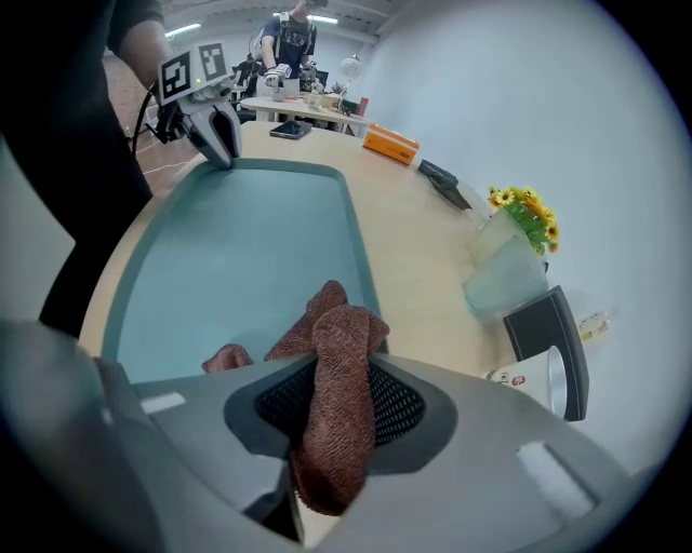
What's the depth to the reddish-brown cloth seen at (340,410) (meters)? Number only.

0.07

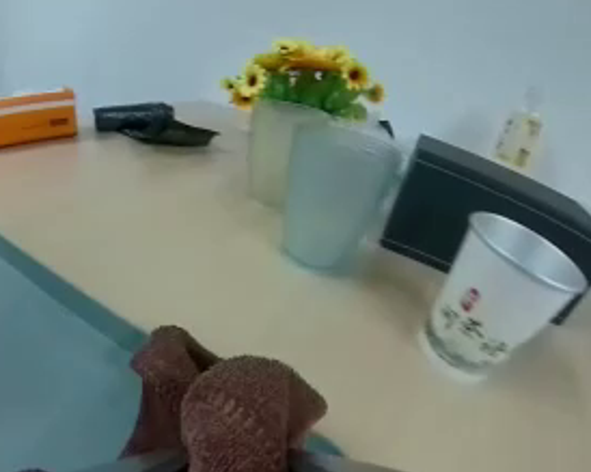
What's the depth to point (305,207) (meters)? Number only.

0.23

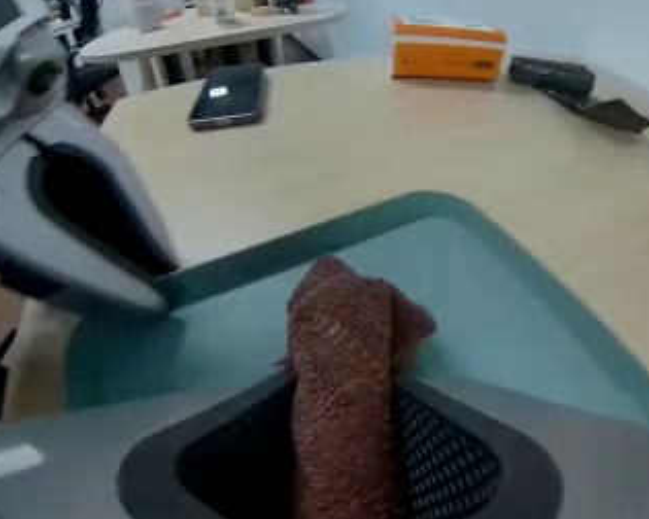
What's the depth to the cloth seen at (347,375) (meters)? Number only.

0.09

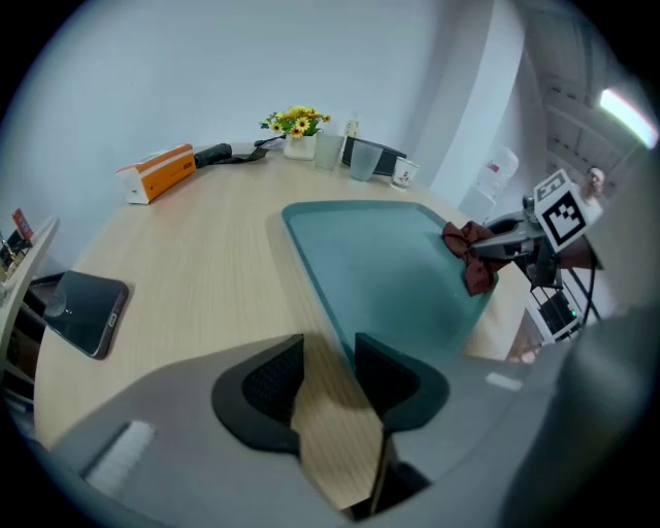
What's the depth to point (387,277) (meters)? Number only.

0.17

